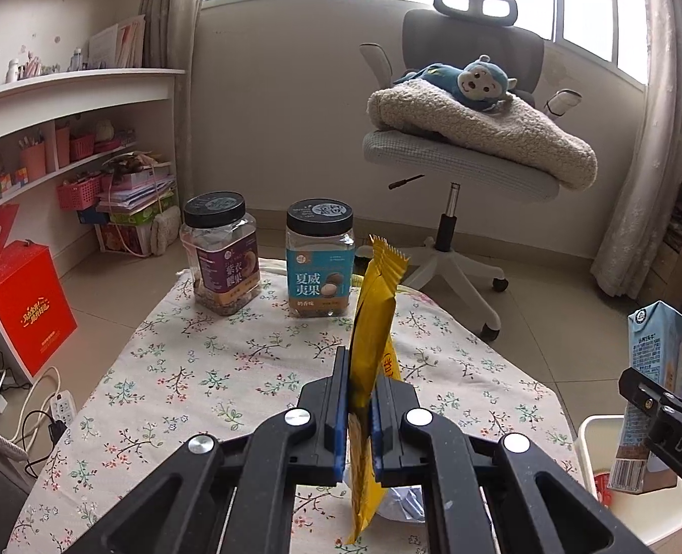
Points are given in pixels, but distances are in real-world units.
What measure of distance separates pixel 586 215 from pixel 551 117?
0.77 meters

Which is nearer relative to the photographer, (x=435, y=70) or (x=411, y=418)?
(x=411, y=418)

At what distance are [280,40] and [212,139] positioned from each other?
0.52 meters

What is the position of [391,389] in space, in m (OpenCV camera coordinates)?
(0.015, 0.034, 0.090)

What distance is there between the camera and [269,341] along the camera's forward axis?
16.53 inches

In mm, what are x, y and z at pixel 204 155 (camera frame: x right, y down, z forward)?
(-616, -543, 1227)

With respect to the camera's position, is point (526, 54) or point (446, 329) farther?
point (526, 54)

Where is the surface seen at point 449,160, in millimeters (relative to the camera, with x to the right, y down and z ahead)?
(223, -245, 590)

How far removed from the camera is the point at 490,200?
4.014ft

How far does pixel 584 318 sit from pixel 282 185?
4.543ft

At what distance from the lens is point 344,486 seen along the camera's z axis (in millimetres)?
255

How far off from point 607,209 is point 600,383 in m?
0.97

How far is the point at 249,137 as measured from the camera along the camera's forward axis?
1.19 m

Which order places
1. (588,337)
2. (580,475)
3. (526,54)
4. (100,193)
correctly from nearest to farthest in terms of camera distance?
1. (580,475)
2. (526,54)
3. (588,337)
4. (100,193)

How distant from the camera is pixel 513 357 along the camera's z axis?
0.78m

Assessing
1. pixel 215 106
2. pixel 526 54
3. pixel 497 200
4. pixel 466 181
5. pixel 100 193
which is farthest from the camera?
pixel 497 200

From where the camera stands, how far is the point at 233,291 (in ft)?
1.48

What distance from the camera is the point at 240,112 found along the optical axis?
113.1 cm

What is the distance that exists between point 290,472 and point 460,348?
460 mm

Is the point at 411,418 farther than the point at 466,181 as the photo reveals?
No

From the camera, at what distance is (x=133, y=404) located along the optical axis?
29.8 cm

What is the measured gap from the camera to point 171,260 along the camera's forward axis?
1.12 metres

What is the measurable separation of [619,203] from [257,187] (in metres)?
1.66
